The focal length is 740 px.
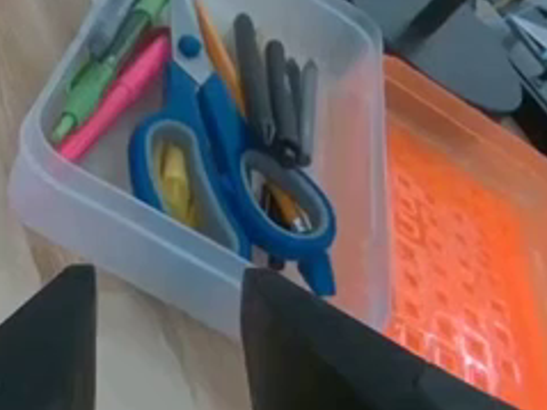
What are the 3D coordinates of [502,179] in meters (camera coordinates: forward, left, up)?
(0.449, -0.122, 0.015)

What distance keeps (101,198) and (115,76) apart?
0.09m

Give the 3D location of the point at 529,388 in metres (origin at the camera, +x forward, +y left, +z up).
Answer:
(0.350, -0.105, -0.077)

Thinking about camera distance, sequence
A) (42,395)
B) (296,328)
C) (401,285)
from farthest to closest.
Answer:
(401,285), (296,328), (42,395)

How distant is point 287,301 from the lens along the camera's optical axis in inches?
3.76

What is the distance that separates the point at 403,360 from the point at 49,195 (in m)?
0.16

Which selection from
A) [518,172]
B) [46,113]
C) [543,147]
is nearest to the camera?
[46,113]

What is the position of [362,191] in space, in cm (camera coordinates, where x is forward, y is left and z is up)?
(31.0, -3.3, 0.6)

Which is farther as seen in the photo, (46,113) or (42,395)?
(46,113)

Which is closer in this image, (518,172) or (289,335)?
(289,335)

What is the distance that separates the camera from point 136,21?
307 millimetres

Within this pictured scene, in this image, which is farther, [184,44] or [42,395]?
[184,44]

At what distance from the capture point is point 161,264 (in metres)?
0.23

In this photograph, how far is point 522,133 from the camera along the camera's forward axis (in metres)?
0.54

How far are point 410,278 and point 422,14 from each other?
211mm

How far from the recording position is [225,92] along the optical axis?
30.7 centimetres

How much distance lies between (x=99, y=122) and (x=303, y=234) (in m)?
0.08

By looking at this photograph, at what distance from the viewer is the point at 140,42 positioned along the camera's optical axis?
0.31 meters

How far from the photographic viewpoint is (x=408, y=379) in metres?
0.08

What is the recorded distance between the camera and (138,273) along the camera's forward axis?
0.773 feet

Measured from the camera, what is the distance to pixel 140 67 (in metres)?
0.30

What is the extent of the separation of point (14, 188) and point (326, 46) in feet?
0.73

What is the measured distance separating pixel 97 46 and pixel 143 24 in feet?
0.12
